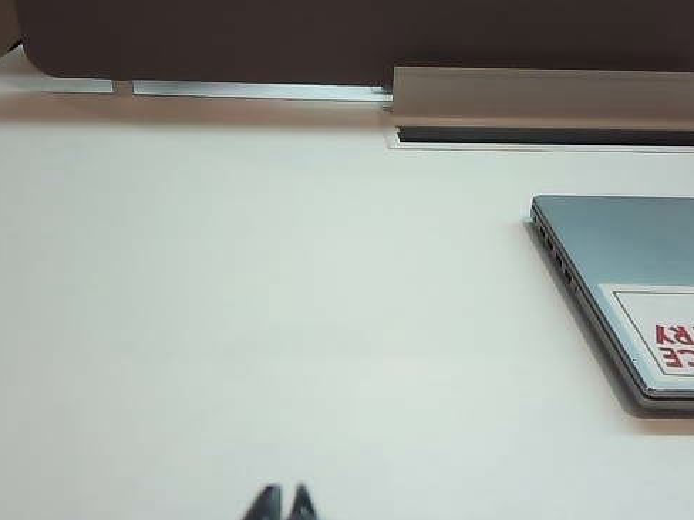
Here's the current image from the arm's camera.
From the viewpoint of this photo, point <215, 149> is 0.639 metres away.
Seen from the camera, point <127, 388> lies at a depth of 0.346 metres.
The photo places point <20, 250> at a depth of 0.462 metres.
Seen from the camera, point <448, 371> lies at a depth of 0.367 metres.
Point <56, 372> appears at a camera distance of 0.355 metres.
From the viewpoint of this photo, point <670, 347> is 0.359 metres away.
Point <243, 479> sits 0.298 metres from the camera.
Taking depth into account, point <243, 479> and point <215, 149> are 0.408 metres apart.
